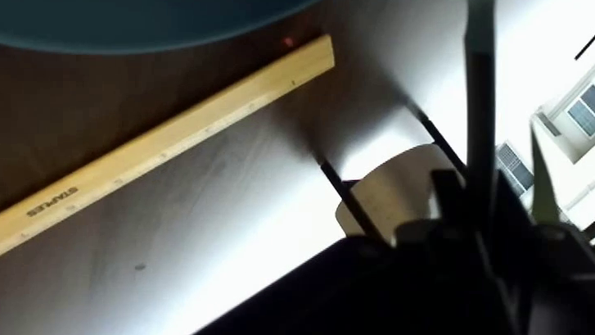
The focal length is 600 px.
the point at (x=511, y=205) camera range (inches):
5.5
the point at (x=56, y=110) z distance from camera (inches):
10.1
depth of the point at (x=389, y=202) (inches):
16.1
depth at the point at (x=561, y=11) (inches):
17.3
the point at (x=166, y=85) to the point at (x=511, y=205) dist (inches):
7.2
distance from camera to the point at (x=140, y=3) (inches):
6.1
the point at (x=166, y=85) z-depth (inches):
11.0
